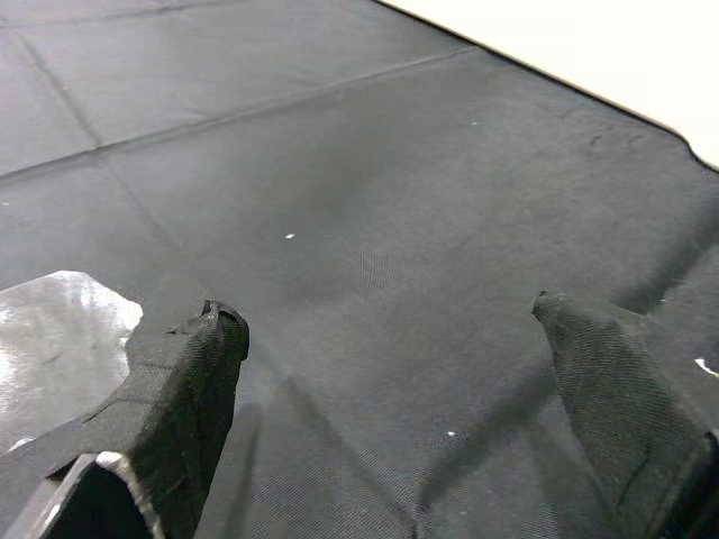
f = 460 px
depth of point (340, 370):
0.142 m
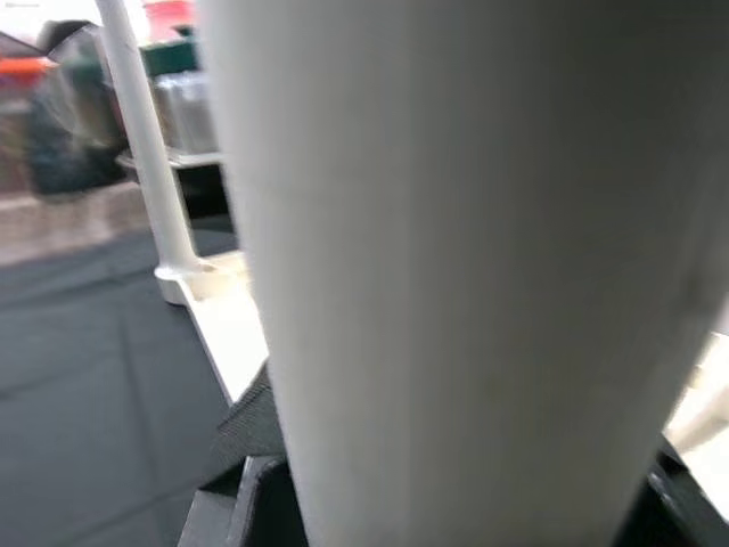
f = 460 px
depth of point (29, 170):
0.917 m
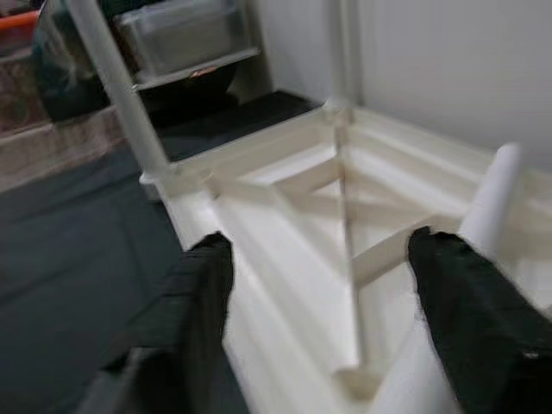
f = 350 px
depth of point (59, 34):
0.913 m
